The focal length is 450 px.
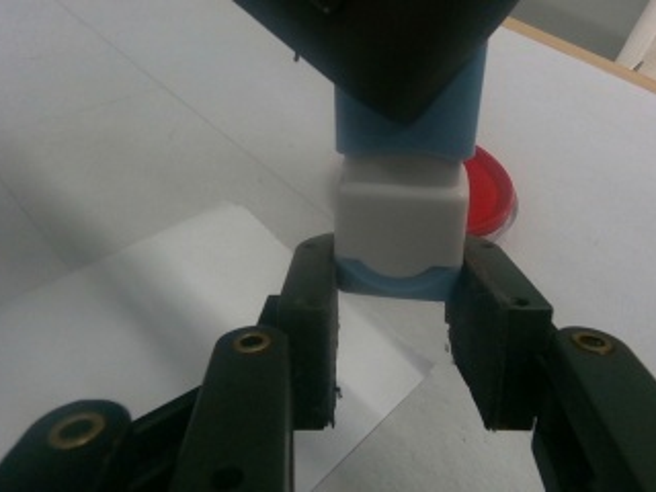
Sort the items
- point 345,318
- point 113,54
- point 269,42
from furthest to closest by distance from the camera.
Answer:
1. point 269,42
2. point 113,54
3. point 345,318

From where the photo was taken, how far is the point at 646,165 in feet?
0.838

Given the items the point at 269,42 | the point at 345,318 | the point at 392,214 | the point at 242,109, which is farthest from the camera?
the point at 269,42

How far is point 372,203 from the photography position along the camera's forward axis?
0.078m

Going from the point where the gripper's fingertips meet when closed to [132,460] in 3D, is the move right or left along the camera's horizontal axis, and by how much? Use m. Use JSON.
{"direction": "left", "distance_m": 0.041}

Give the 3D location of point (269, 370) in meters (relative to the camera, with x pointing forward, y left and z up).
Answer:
(0.063, 0.008, -0.017)

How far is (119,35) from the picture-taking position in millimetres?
283

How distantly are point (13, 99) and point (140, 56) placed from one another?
7.3 cm

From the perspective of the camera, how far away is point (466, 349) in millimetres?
85

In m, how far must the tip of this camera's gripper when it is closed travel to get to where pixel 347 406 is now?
0.048

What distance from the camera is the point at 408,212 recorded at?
78 millimetres

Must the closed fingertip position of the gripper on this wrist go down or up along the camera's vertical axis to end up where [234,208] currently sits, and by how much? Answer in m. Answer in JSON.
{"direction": "up", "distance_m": 0.024}

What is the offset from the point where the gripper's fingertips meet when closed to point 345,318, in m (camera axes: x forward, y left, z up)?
(0.046, 0.009, -0.017)

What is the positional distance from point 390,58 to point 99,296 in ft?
0.430

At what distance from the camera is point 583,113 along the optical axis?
11.42 inches

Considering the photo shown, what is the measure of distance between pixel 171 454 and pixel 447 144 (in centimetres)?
6.4

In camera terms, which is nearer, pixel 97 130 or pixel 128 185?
pixel 128 185

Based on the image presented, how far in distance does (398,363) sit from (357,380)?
0.016 meters

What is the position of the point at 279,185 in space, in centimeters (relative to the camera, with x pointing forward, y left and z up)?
(20.3, 2.1, 2.7)

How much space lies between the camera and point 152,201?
0.610 feet

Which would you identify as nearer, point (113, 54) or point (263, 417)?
point (263, 417)

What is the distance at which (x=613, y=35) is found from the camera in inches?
53.08

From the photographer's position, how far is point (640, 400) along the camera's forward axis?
0.053 m

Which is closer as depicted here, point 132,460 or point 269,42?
point 132,460

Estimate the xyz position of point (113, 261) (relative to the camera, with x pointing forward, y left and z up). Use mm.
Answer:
(163, 76, -5)

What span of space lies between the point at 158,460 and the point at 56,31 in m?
0.300

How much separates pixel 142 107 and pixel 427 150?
7.86 inches
